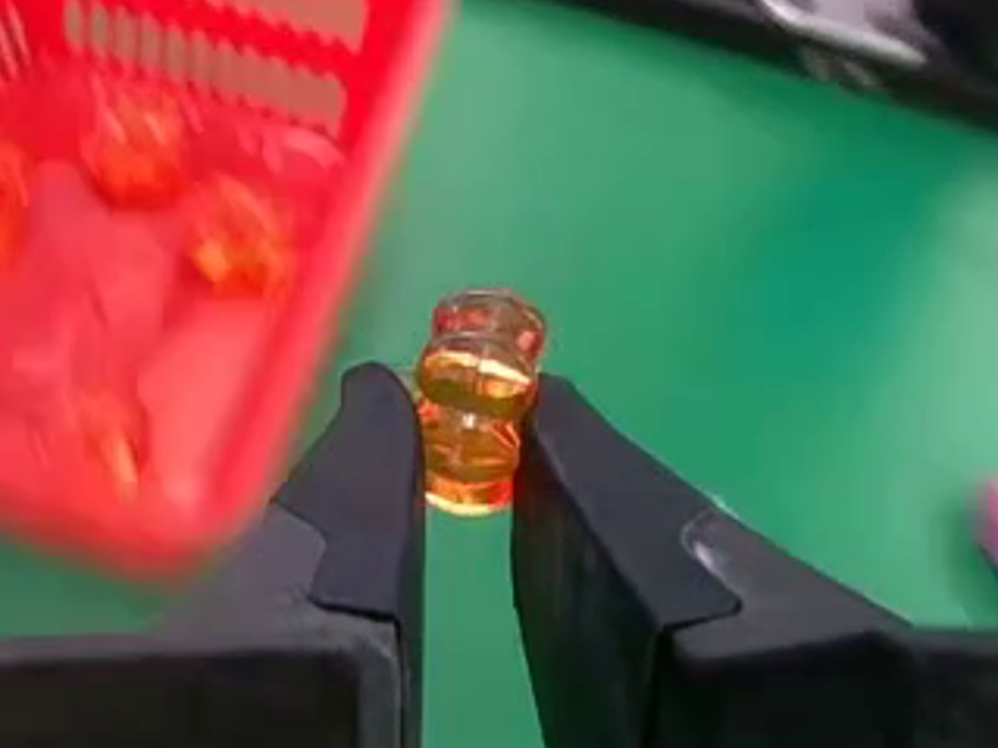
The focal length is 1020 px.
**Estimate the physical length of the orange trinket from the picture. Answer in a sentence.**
My estimate is 0.023 m.

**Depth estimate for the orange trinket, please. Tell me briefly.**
Maybe 0.097 m.

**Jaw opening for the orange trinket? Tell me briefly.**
Around 0.011 m across.

